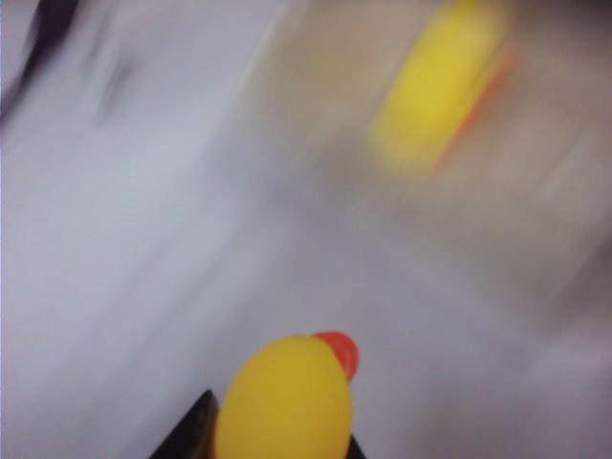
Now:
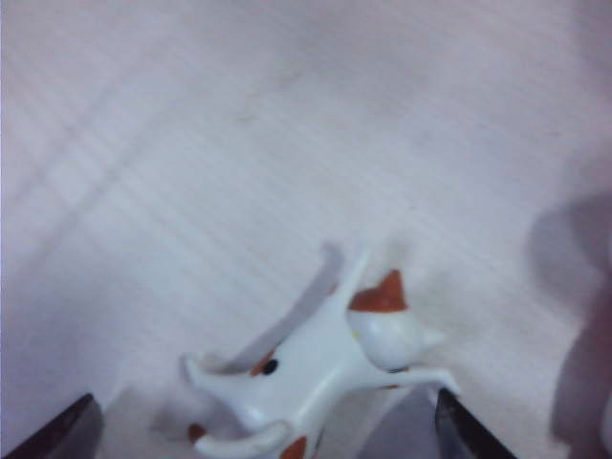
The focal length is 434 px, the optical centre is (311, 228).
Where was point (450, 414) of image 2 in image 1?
on the gripper
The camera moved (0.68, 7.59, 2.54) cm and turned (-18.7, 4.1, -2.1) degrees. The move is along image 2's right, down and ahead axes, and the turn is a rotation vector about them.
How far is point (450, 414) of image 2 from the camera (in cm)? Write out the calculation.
Same point in image 1: it moves with the camera, so can't triangulate
Estimated depth ~ 9.4 cm
